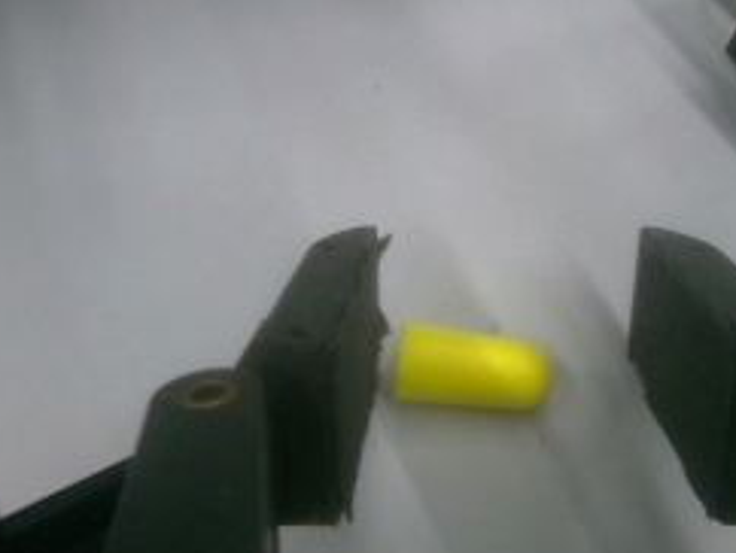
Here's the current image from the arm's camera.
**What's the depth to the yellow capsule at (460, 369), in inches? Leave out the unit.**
4.0

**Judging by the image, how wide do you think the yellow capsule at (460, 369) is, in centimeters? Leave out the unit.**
1.1

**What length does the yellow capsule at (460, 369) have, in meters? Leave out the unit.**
0.024

